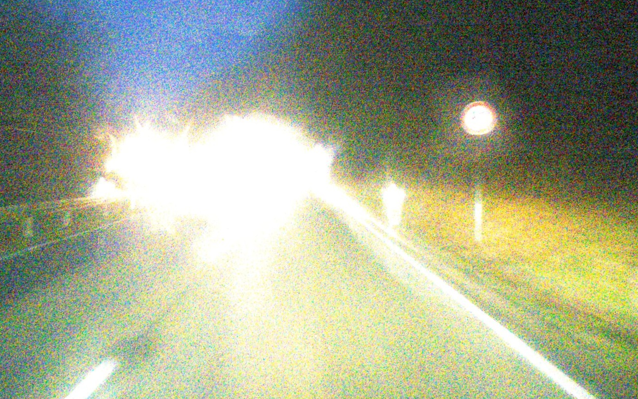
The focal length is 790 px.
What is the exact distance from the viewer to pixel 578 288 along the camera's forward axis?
8.75 meters

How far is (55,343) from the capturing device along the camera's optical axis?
22.9 feet

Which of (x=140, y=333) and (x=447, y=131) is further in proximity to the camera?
(x=447, y=131)

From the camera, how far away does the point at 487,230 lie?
14849mm

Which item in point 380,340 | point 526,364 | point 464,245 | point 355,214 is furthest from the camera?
point 355,214

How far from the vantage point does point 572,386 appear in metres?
5.72

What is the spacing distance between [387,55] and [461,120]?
1.82 metres

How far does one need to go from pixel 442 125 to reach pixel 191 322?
8.40 m

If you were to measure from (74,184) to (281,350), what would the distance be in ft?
61.7

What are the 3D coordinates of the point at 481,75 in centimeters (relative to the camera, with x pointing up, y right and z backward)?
(221, 306, -1472)

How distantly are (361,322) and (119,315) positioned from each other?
252cm

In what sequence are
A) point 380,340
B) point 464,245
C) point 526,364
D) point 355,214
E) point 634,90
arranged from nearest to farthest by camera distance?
1. point 526,364
2. point 380,340
3. point 464,245
4. point 634,90
5. point 355,214

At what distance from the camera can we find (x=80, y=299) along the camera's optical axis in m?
9.18

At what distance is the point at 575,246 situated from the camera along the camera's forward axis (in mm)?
10678

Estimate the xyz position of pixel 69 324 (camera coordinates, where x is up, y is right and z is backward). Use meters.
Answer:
(-1.18, -2.47, -7.83)

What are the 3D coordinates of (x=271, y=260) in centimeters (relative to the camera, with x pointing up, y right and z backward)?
(-97, -79, -1329)

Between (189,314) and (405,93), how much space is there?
25.8 ft

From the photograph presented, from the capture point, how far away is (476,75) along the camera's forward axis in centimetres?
1473

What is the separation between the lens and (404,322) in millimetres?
8026

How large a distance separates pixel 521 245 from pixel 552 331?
522cm

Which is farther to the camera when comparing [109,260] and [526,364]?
[109,260]

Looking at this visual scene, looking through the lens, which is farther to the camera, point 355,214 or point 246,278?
point 355,214

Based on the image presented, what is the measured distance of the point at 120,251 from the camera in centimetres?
1464
